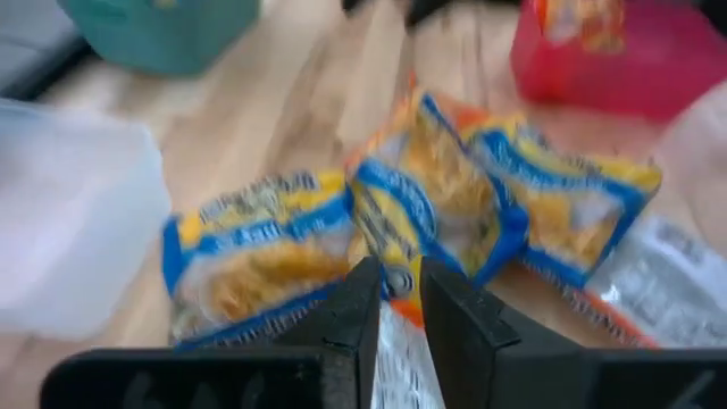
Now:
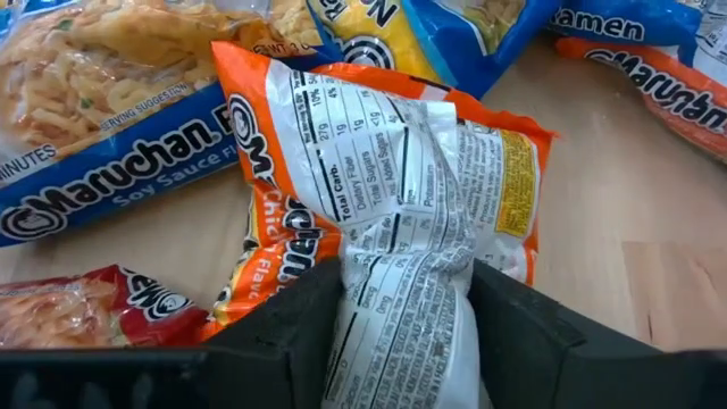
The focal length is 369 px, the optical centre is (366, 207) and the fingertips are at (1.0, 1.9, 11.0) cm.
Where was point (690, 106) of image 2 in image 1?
[600, 321]
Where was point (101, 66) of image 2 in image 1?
[263, 279]
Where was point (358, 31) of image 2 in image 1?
[396, 262]
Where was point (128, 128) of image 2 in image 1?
[269, 310]
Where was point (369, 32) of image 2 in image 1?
[402, 263]
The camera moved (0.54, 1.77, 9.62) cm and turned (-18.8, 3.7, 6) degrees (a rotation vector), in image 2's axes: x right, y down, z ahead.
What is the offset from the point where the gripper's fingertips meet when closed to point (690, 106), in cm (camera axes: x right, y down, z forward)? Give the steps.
In image 1: (600, 321)
Lens distortion: small
With the camera's turn undone = (600, 321) rotated by (18.8, -3.7, -6) degrees = (564, 173)
Shift in x = 564 - 690 = -126 px
Pixels from centre = 564 - 366 = 198 px
Depth = (focal length * move right - pixels from centre * move ahead) / shift = (369 * 0.54 - 198 * 9.62) / (-126) = (199.26 - 1904.76) / (-126) = -1705.5 / (-126) = 13.5 cm
Right of the camera ≈ 12.0 cm
Down from the camera ≈ -3.8 cm
Offset = (right, down, depth) - fingertips = (12.0, -3.8, 13.5) - (1.0, 1.9, 11.0) = (11.0, -5.7, 2.5) cm
Is that point where the fingertips would close? no
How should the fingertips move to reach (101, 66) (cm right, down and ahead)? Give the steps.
In image 1: (263, 279)
Lens distortion: small
With the camera's turn undone = (263, 279) rotated by (18.8, -3.7, -6) degrees = (240, 169)
Shift in x = 240 - 101 = 139 px
Pixels from centre = 240 - 366 = -126 px
Depth = (focal length * move right - pixels from centre * move ahead) / shift = (369 * 0.54 - (-126) * 9.62) / 139 = (199.26 - (-1212.12)) / 139 = 1411.38 / 139 = 10.2 cm
Right of the camera ≈ -7.5 cm
Down from the camera ≈ -3.9 cm
Offset = (right, down, depth) - fingertips = (-7.5, -3.9, 10.2) - (1.0, 1.9, 11.0) = (-8.5, -5.8, -0.8) cm
Is that point where the fingertips would close? no
